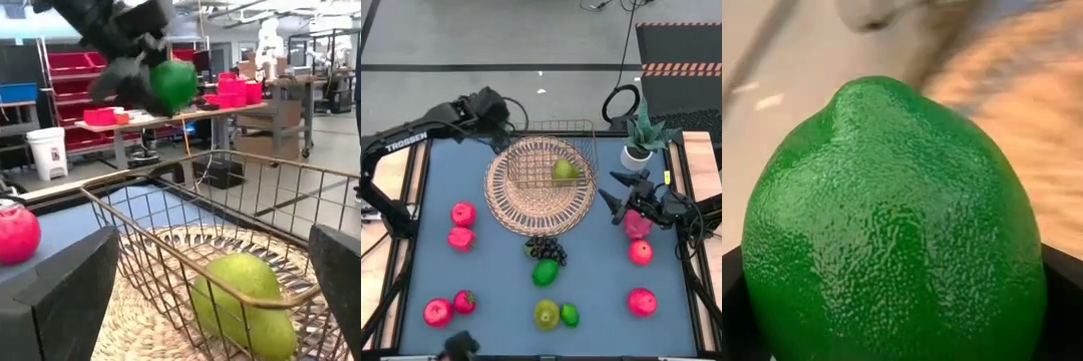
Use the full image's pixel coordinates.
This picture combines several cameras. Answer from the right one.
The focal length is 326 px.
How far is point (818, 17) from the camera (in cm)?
144.7
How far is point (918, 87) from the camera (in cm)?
31.7
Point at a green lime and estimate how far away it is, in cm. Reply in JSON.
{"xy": [893, 225], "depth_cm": 5.9}
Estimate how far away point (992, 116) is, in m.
0.292
